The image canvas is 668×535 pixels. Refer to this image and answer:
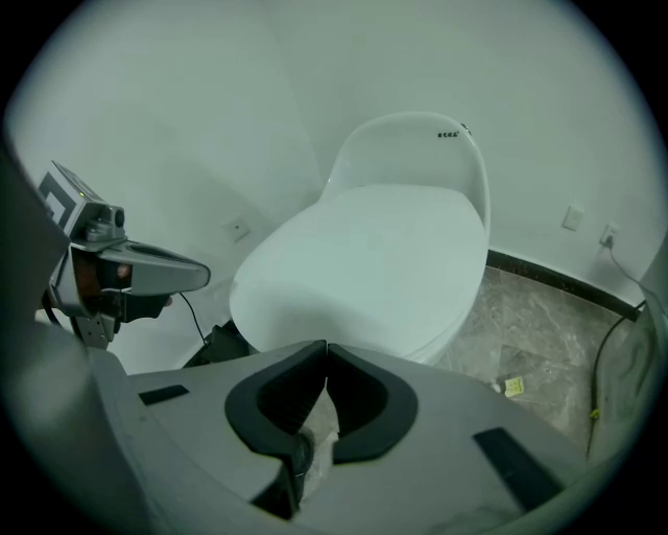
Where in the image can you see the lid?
[365, 261]

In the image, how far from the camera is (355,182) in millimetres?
388

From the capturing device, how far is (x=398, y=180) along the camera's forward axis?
1.072 ft

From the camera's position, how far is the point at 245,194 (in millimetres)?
552

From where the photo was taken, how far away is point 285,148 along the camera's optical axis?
1.993 feet

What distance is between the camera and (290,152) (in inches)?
24.94

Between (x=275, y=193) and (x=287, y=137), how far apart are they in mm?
281

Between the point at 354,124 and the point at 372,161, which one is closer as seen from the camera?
the point at 372,161

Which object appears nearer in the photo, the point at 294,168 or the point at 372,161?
the point at 372,161

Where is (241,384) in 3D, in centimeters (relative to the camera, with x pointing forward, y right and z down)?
(5.2, -3.9, 5.0)

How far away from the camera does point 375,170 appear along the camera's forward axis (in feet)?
1.153

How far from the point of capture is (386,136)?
0.300 metres

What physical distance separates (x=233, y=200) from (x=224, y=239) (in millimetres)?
157

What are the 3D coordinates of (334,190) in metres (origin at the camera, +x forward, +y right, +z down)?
(0.397, 0.001, -0.206)

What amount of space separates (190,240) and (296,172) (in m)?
0.557

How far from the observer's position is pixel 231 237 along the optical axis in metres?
0.557

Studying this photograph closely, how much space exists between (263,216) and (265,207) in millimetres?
43

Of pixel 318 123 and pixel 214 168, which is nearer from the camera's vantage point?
pixel 214 168
